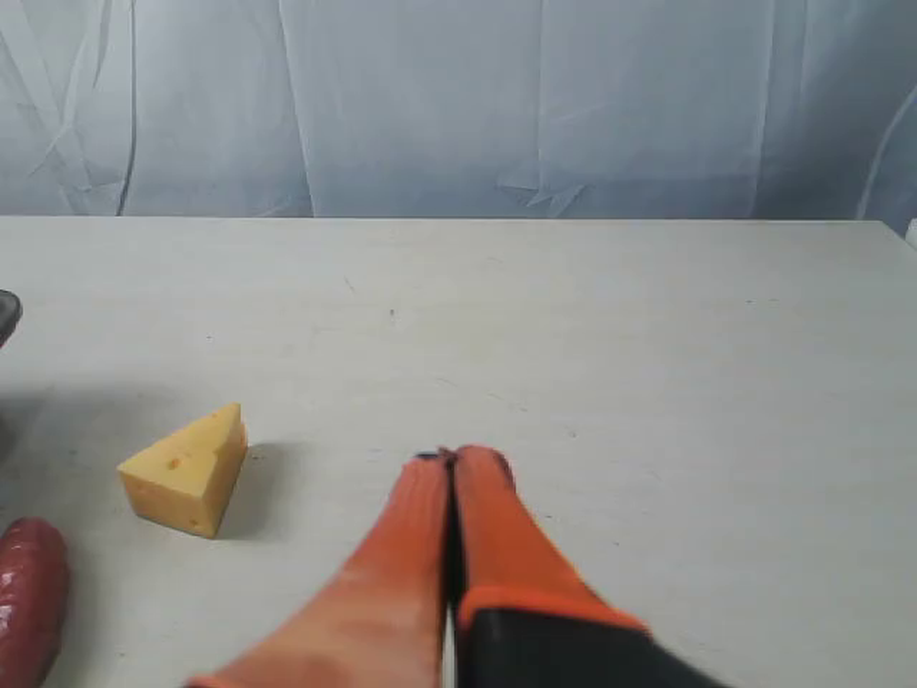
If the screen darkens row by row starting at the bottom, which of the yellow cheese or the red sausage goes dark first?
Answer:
the red sausage
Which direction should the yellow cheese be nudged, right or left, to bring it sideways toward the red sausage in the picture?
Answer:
left
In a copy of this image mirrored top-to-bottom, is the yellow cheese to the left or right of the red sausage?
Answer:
right
